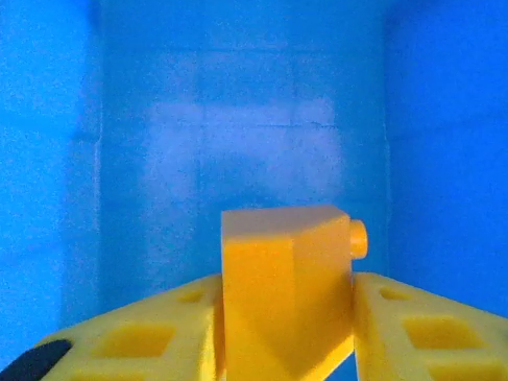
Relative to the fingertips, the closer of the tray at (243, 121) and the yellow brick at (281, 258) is the yellow brick.
